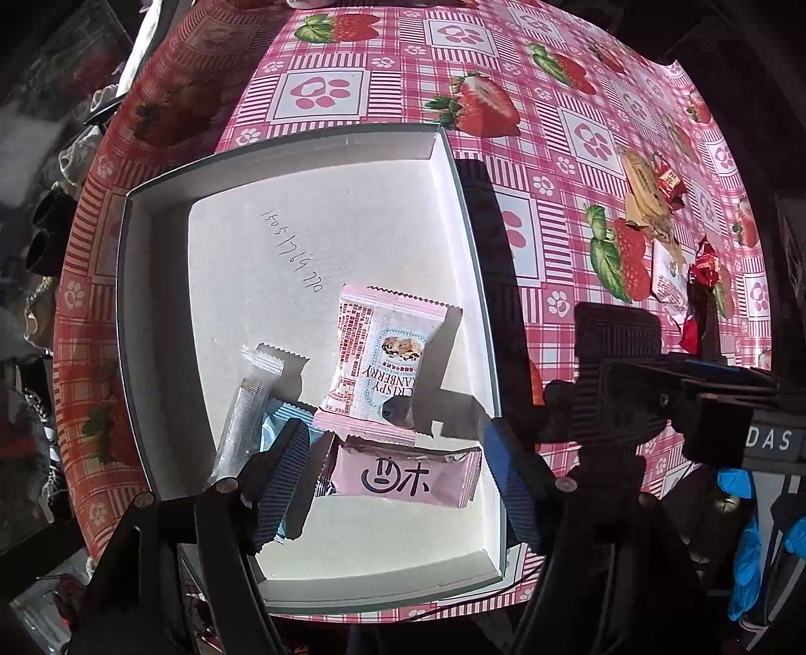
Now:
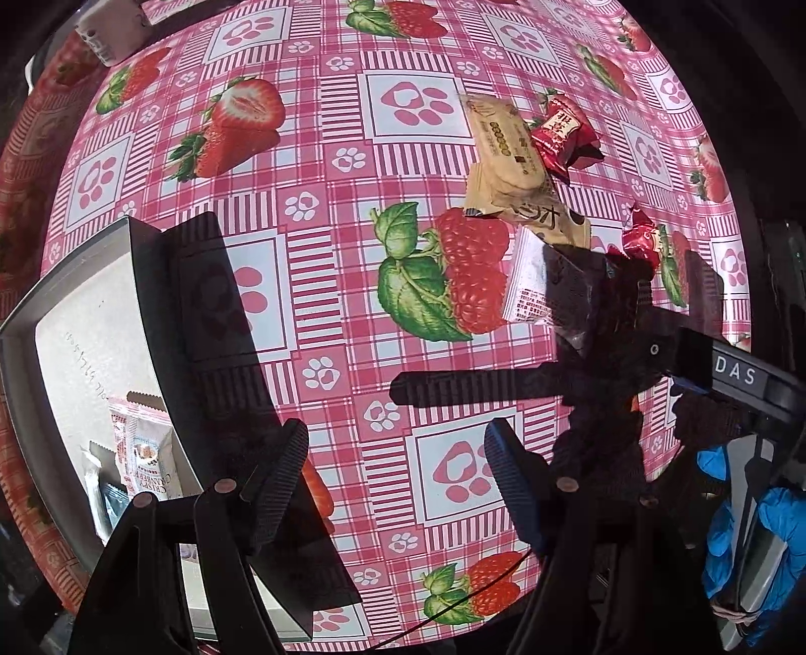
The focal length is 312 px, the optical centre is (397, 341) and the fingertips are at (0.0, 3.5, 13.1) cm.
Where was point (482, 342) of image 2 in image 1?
[635, 307]
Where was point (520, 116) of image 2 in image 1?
[650, 168]
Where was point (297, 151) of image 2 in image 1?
[533, 147]
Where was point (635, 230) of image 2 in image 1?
[704, 256]
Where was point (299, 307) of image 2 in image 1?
[547, 252]
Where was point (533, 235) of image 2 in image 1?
[661, 245]
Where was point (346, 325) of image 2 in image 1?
[574, 273]
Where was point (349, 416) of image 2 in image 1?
[571, 341]
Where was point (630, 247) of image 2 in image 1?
[702, 267]
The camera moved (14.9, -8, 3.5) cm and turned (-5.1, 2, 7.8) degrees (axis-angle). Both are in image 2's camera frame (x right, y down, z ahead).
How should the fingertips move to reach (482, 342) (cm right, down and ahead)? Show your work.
Same point in image 1: (635, 307)
Lens distortion: too large to triangulate
Estimated depth ≈ 18.7 cm
Right of the camera ≈ 5.3 cm
Down from the camera ≈ 0.0 cm
Offset = (right, down, depth) − fingertips = (5.3, 0.0, 18.7) − (0.0, 3.5, 13.1) = (5.3, -3.5, 5.6) cm
Is that point where the fingertips would close? no
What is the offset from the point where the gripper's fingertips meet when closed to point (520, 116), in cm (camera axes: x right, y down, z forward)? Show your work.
Same point in image 1: (650, 168)
Lens distortion: too large to triangulate
Estimated depth ≈ 16.4 cm
Right of the camera ≈ 8.7 cm
Down from the camera ≈ -15.9 cm
Offset = (right, down, depth) − fingertips = (8.7, -15.9, 16.4) − (0.0, 3.5, 13.1) = (8.7, -19.4, 3.3) cm
Is that point where the fingertips would close? no
